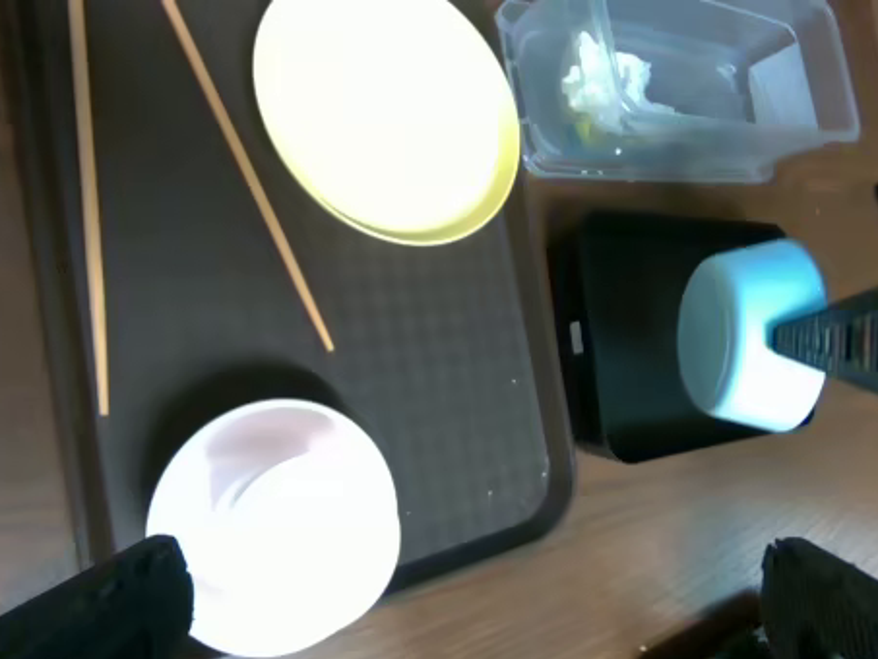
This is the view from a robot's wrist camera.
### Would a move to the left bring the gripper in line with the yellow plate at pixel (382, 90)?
yes

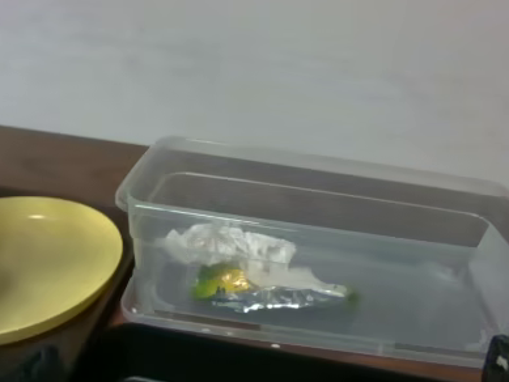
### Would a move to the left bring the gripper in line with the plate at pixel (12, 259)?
yes

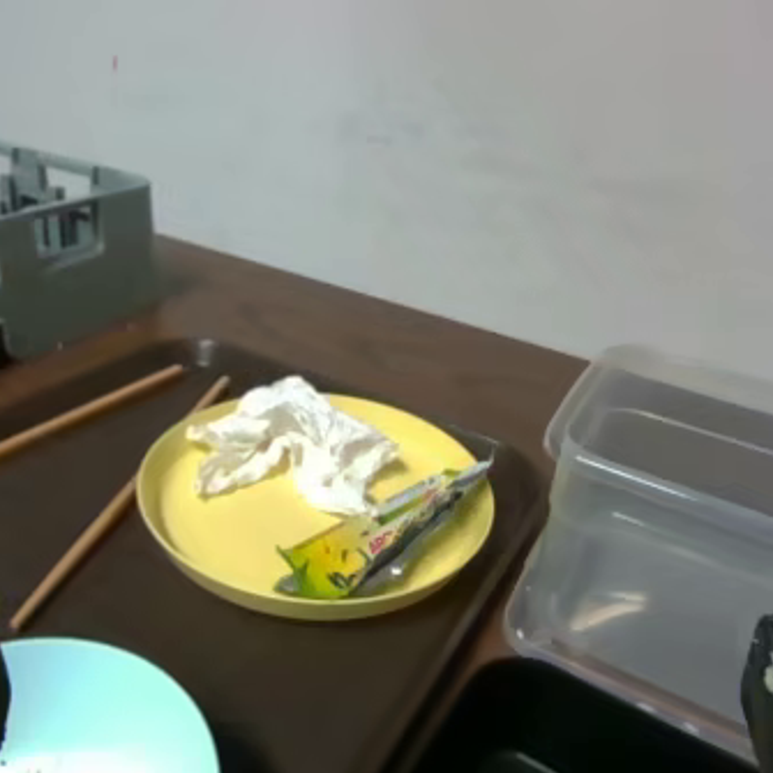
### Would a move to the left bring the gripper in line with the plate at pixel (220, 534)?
yes

